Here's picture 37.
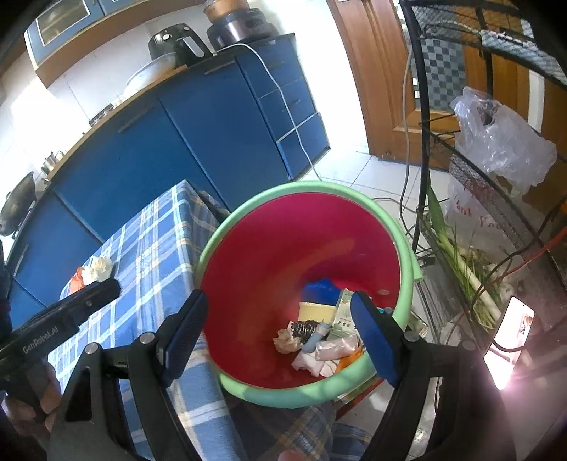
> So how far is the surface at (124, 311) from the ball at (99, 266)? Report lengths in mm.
roughly 113 mm
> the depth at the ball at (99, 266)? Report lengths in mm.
roughly 262 mm
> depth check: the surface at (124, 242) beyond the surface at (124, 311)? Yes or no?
yes
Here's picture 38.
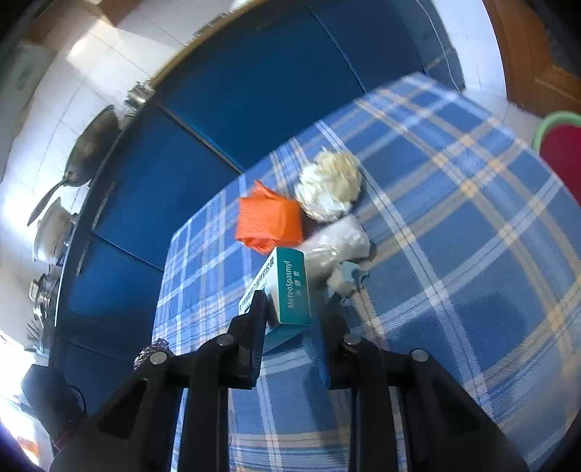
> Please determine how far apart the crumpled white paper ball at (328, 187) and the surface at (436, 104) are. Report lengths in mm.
roughly 176 mm
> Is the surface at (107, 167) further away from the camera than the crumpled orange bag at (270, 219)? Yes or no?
yes
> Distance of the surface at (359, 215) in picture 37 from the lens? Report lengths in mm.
roughly 240 mm
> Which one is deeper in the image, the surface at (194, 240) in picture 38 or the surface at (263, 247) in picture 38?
the surface at (194, 240) in picture 38
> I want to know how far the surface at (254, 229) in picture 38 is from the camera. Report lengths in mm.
roughly 190 mm
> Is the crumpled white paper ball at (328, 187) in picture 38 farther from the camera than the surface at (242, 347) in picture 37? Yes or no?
no
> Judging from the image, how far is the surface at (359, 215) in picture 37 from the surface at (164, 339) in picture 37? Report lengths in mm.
roughly 228 mm
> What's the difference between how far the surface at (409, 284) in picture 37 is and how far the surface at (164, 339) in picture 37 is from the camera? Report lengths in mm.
roughly 76 mm
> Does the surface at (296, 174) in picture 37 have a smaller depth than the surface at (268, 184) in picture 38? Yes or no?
no
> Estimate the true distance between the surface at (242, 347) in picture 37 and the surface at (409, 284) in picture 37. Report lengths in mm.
roughly 236 mm
